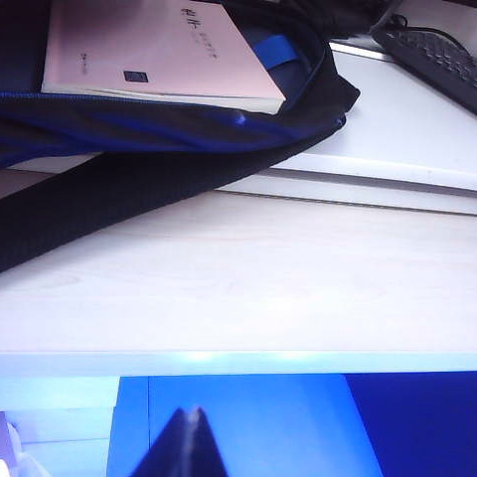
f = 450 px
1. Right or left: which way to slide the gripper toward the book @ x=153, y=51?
Left, that's it.
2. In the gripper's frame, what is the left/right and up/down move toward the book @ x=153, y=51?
It's 0.055 m to the left and 0.039 m up.
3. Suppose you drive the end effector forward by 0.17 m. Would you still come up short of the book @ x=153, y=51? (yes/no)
Yes
